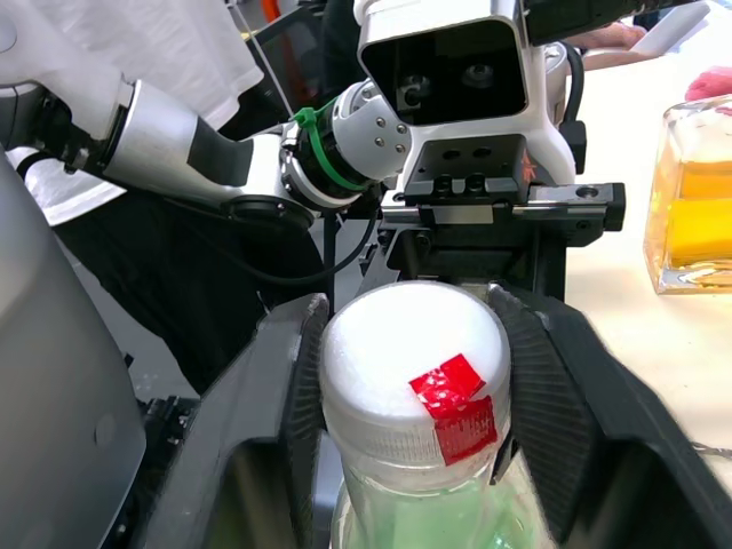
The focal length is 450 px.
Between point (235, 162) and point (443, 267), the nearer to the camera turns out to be point (443, 267).
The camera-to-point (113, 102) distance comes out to 0.260 m.
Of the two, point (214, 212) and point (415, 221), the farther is point (214, 212).
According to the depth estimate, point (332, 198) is 0.300 m from the camera.
